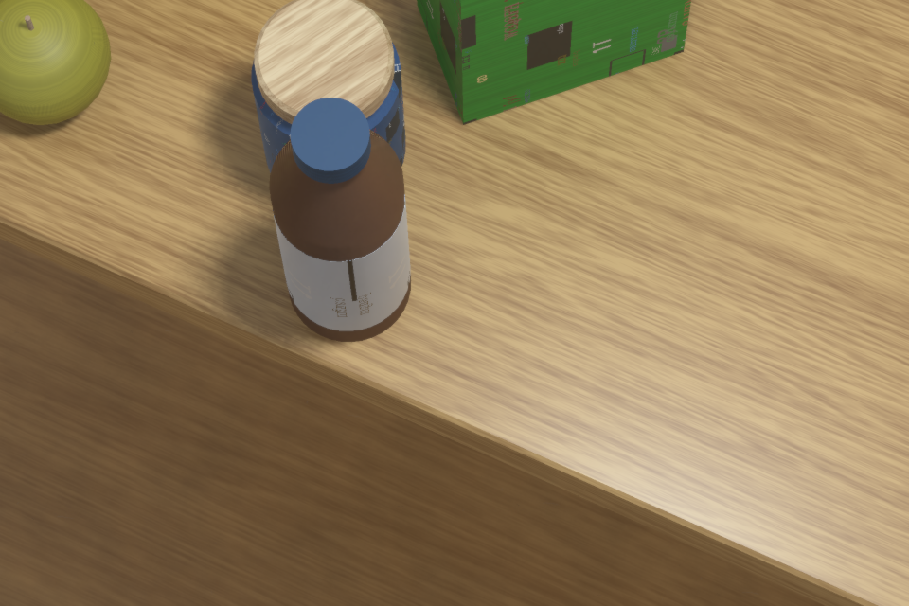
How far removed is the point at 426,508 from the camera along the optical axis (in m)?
2.10

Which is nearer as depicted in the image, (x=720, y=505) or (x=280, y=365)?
(x=720, y=505)

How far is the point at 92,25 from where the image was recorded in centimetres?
128.1

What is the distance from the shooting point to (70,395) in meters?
2.13

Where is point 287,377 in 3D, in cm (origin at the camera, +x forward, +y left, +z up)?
(213.8, 11.9, -5.3)

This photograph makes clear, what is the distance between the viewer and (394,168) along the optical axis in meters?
1.17

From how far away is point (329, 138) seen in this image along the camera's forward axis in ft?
3.70

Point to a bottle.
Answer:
(341, 222)

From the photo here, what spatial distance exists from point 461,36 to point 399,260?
95 millimetres

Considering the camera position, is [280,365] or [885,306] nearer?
[885,306]

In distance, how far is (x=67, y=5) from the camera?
1278 millimetres

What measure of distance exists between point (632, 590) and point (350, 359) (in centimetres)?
84.3

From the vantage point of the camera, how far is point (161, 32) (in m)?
1.33

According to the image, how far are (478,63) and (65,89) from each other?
0.18m

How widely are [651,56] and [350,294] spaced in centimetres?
18.9

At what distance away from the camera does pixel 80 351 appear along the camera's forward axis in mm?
2146

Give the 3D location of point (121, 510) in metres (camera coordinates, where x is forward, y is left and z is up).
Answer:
(2.107, 0.234, -0.146)

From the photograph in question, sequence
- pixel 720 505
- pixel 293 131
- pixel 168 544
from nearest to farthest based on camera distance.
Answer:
1. pixel 293 131
2. pixel 720 505
3. pixel 168 544
